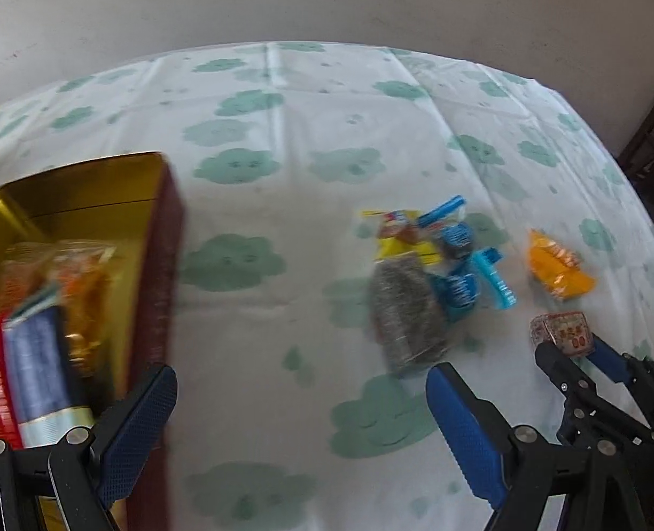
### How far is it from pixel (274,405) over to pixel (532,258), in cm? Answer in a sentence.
The direct distance between pixel (274,405) and pixel (532,258) works out to 19.9 cm.

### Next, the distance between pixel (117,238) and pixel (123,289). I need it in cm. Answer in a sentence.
Measured point to point, pixel (117,238) and pixel (123,289) are 4.4 cm apart.

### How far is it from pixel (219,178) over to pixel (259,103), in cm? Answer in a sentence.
As the crow flies, pixel (219,178) to pixel (259,103) is 11.4 cm.

